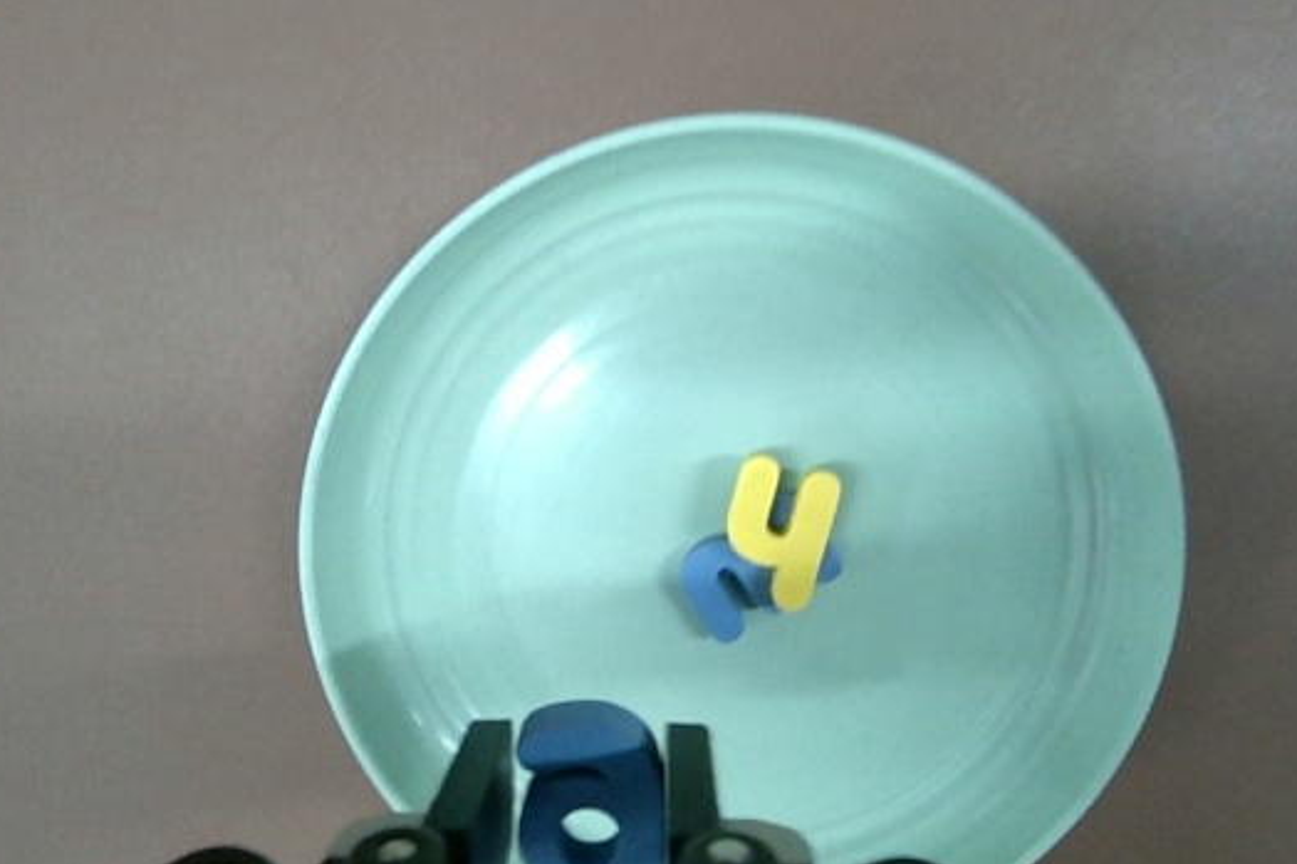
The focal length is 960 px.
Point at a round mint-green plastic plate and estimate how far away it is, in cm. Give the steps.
Position in the image: (679, 298)
Edges: (321, 415), (1182, 560)
Apparent size = sqrt((1182 - 321)**2 + (560 - 415)**2) = 873 px
Physical size ~ 19.5 cm
Depth = focal length * physical size / apparent size = 960 * 19.5 / 873 = 21.4 cm
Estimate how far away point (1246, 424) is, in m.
0.234
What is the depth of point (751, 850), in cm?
11.8
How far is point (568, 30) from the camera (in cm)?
22.5
